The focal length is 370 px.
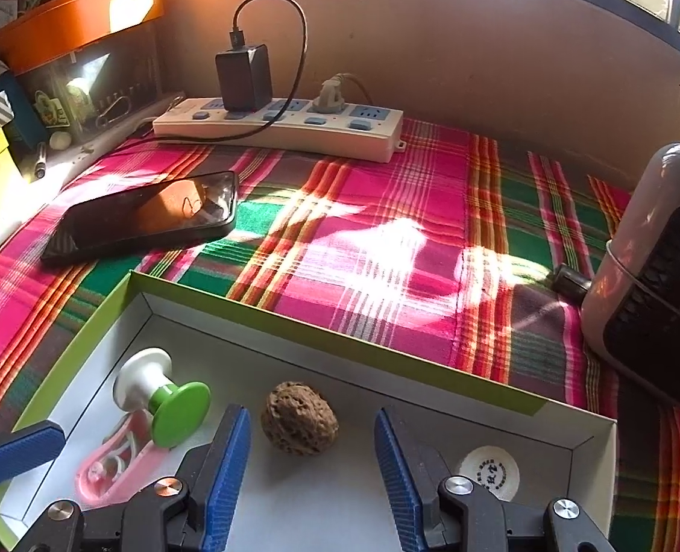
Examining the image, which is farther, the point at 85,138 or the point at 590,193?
the point at 85,138

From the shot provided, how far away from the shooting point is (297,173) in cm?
29.7

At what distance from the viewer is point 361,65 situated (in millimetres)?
403

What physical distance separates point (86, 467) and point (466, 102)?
18.45 inches

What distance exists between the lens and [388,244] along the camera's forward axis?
0.236 m

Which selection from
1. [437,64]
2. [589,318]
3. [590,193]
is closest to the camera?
[589,318]

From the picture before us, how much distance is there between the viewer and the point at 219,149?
1.108 ft

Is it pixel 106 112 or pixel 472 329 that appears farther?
pixel 106 112

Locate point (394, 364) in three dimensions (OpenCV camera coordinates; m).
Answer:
(0.022, 0.035, 0.145)

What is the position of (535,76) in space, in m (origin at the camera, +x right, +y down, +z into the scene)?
(0.219, -0.227, 0.328)

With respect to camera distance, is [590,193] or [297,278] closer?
[297,278]

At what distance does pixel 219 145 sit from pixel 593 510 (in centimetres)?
39.7

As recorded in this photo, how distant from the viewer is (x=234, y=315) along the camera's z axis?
0.527 feet

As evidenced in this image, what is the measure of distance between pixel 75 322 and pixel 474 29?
457mm

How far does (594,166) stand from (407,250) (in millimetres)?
313

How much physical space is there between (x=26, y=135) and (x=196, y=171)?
1.194ft

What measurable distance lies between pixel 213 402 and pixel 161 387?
30mm

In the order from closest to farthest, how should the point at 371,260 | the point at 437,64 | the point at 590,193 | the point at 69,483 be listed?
the point at 69,483 → the point at 371,260 → the point at 590,193 → the point at 437,64

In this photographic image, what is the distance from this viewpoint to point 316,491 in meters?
0.132

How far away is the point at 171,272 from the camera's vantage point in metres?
0.218

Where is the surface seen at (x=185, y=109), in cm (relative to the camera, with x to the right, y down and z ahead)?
(-16.6, -19.3, 36.2)

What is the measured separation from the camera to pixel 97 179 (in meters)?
0.313

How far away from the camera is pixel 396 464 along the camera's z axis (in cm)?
8.6
